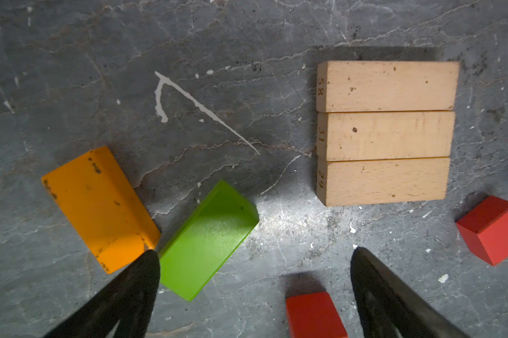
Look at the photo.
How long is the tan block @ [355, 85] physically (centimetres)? 7.7 cm.
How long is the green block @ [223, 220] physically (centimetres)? 6.3 cm.
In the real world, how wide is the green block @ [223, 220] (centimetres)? 3.0 cm.
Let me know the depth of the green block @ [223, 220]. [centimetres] 11.6 cm.
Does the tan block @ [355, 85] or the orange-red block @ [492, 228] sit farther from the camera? The orange-red block.
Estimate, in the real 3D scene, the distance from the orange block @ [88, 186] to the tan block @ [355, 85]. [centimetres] 14.3 cm.
